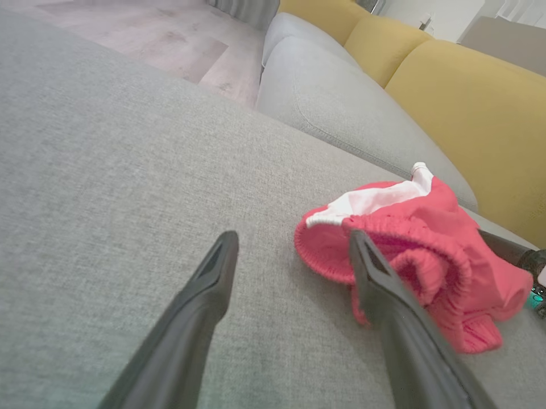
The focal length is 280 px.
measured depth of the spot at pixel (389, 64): 1.517m
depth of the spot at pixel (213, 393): 0.103m
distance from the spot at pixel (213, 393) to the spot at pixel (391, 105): 1.017m
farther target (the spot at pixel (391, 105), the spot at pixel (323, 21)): The spot at pixel (323, 21)
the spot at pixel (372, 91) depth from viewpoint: 0.966m
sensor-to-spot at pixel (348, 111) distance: 0.621m
